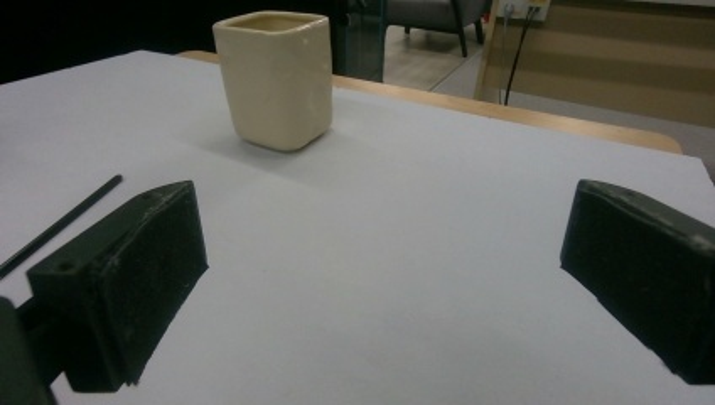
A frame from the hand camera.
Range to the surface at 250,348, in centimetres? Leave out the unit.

18.9

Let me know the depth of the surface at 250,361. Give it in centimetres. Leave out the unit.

18.3

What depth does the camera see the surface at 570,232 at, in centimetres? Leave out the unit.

9.1

